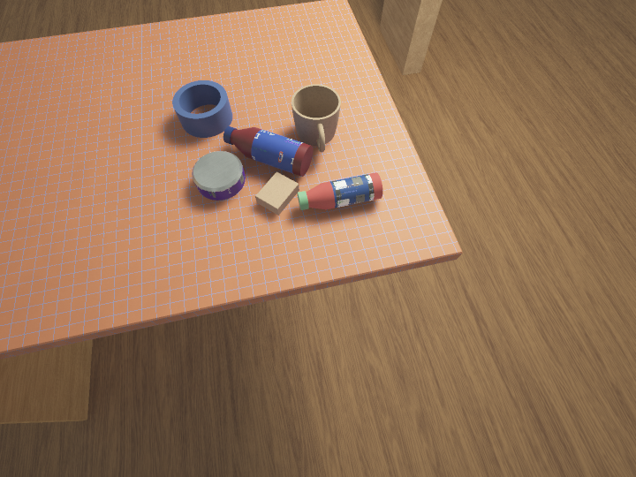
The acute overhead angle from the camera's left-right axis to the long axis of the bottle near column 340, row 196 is 13 deg.
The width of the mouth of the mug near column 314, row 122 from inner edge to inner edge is 78 mm.
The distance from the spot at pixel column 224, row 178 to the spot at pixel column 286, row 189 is 103 mm.
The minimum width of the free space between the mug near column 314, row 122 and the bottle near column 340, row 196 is 63 mm.
